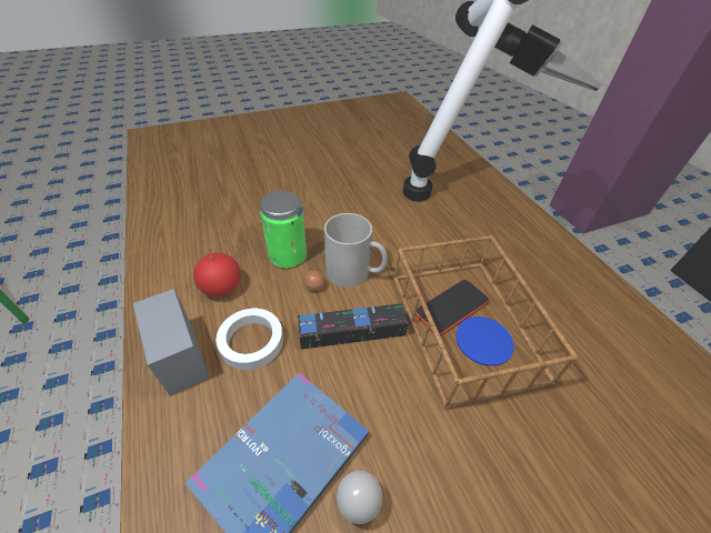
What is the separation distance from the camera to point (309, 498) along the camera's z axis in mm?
478

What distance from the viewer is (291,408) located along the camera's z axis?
55.6 cm

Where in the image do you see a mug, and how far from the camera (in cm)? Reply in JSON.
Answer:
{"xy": [350, 257], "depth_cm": 68.1}

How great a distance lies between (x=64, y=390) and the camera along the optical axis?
1.346 m

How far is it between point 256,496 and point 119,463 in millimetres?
996

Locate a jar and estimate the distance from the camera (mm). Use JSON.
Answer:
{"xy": [283, 229], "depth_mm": 690}

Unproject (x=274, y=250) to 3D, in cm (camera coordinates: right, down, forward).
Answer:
(-15.5, -3.1, 73.3)

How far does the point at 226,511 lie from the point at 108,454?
1.015 meters

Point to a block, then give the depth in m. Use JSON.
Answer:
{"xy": [170, 342], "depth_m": 0.536}

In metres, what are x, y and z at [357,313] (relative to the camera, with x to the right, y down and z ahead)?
(0.003, 0.081, 0.650)

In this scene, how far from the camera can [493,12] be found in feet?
2.202

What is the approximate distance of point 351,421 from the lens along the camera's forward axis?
0.546 m

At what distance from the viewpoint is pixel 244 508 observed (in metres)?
0.469

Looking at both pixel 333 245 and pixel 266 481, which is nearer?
pixel 266 481

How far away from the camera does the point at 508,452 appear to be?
1.772 ft

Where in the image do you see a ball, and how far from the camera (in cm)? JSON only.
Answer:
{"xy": [359, 496], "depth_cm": 44.7}

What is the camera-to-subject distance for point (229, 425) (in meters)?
0.554

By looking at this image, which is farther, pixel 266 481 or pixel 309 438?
pixel 309 438

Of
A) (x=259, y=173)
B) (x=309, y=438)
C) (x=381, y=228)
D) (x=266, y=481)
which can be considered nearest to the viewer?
(x=266, y=481)

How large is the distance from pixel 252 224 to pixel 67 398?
3.481 feet

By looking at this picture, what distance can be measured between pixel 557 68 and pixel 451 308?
1.822 ft
